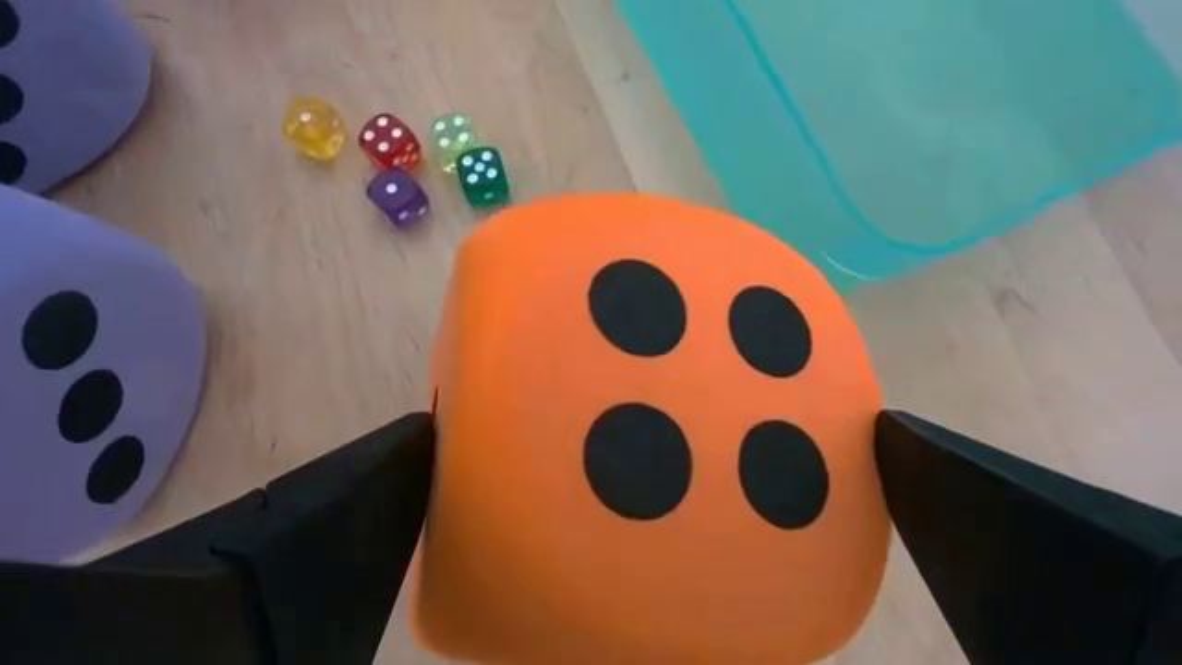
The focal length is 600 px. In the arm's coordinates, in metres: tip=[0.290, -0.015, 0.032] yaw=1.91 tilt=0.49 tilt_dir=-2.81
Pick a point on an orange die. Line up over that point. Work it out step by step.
Orange die: at (645, 425)
Spot straight below the gripper: (652, 438)
Error right in the image ≈ -0.003 m
Error up in the image ≈ 0.002 m
Image right, in the arm's axes = (cos(yaw), sin(yaw)) = (cos(1.91), sin(1.91)) = (-0.333, 0.943)
Image up, in the arm's axes = (-sin(yaw), cos(yaw)) = (-0.943, -0.333)
Move = error right · image right + error up · image up = -0.003 · (-0.333, 0.943) + 0.002 · (-0.943, -0.333) = (-0.001, -0.003) m
New position = tip + move = (0.290, -0.015) + (-0.001, -0.003) = (0.289, -0.018) m
Length of the move = √((-0.001)² + (-0.003)²) = 0.003 m
Lined up before the move (within 0.02 m)? 0.003 < 0.02, so yes
